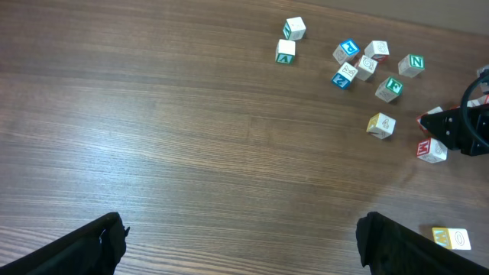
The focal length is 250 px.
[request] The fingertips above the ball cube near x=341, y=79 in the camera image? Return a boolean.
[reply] false
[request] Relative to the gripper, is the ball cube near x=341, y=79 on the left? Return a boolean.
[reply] false
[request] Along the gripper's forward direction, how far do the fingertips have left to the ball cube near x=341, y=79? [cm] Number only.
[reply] 38.1
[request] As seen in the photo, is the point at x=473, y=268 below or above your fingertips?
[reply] below
